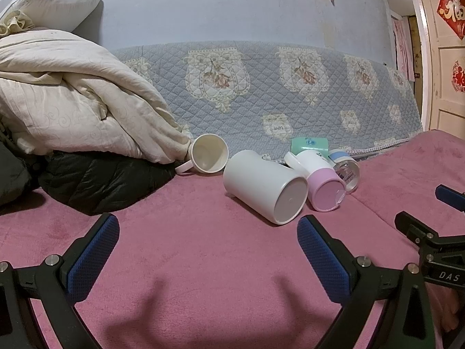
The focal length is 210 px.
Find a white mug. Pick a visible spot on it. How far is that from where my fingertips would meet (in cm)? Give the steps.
Where the fingertips would meet: pixel (206, 208), depth ≈ 13.1 cm
White mug: pixel (208, 151), depth ≈ 45.6 cm
Ahead = object depth − fingertip depth = 45.6 − 13.1 = 32.5 cm
Right of the fingertips ≈ 0.4 cm
Down from the fingertips ≈ -3.8 cm
Total distance = √(ahead² + right² + down²) = √(32.5² + 0.4² + (-3.8)²) = 32.7 cm
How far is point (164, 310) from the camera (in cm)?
13.8
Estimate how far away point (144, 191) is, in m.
0.349
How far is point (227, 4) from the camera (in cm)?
62.3
